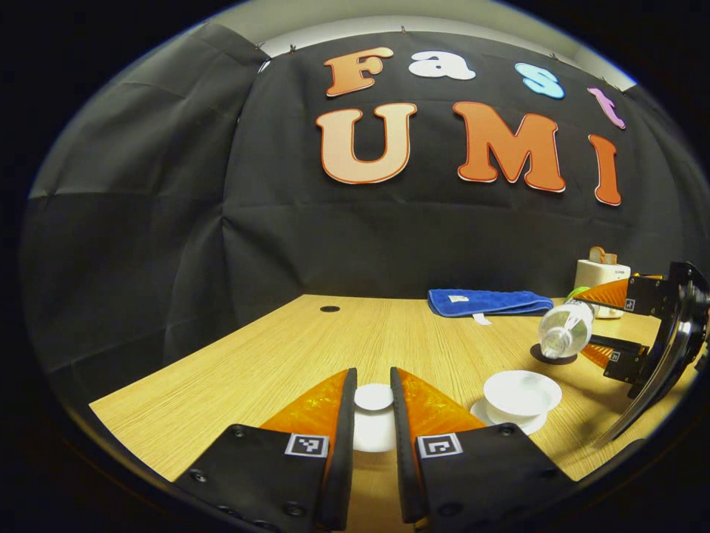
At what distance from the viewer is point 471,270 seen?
2.181 ft

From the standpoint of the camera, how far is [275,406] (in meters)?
0.23

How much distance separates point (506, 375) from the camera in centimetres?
19.0

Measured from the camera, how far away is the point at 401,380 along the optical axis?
0.12 meters

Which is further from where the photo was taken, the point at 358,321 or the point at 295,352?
the point at 358,321

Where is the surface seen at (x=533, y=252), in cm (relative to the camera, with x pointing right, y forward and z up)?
(55.0, 58.0, 5.4)

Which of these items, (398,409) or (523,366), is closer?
(398,409)

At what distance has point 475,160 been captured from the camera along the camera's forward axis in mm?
585

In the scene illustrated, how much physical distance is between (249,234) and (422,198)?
22.15 inches

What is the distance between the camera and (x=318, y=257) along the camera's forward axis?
0.78 metres

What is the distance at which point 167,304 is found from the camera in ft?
1.49

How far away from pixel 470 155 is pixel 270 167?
64.7 centimetres

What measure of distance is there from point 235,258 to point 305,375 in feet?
1.85

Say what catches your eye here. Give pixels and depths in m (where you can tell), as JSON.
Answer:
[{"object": "teacup", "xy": [522, 394]}, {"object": "table", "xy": [281, 355], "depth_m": 0.369}, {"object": "folded towel", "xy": [488, 301], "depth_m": 0.580}]

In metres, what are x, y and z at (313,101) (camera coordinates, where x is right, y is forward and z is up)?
(-0.165, 0.673, 0.698)

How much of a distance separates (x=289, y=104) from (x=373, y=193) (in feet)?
1.80

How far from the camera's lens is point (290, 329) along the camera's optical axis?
0.50 m

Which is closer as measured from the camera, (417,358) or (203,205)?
(417,358)
